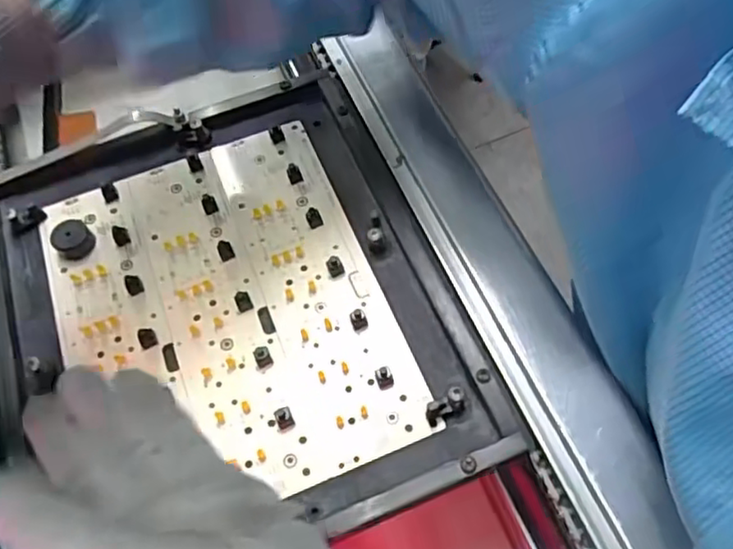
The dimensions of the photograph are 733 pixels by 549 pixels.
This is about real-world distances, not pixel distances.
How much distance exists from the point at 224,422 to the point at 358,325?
8.3 cm

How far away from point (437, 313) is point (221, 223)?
13.7 cm

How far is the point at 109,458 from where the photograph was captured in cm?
26.1

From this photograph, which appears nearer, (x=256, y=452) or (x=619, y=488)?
(x=619, y=488)

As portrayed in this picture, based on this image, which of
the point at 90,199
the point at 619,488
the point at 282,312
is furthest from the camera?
the point at 90,199

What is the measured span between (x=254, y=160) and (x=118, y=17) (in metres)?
0.17

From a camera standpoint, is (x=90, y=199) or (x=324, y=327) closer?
(x=324, y=327)

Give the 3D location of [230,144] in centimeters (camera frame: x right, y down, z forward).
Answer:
(-8.6, -8.2, 40.6)

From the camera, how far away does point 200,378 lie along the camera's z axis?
1.094 feet

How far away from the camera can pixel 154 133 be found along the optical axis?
39.7 centimetres

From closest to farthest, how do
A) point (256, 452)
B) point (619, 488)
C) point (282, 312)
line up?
point (619, 488) < point (256, 452) < point (282, 312)

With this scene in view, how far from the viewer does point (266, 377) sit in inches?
13.04

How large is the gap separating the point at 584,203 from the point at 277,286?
17.4 centimetres

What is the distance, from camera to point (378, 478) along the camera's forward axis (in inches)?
11.99

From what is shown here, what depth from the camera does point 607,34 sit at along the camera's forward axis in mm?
218

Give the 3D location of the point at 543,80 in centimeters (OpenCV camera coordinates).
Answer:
(6.7, -7.3, 24.0)

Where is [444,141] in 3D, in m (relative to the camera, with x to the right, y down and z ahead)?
(0.049, -0.083, 0.400)

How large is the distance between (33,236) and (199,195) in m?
0.10

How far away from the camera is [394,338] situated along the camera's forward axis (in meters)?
0.34

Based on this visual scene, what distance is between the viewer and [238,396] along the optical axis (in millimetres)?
327

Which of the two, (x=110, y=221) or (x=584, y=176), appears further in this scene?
(x=110, y=221)

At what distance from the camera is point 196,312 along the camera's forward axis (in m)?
0.35

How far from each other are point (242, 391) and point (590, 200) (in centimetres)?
19.1
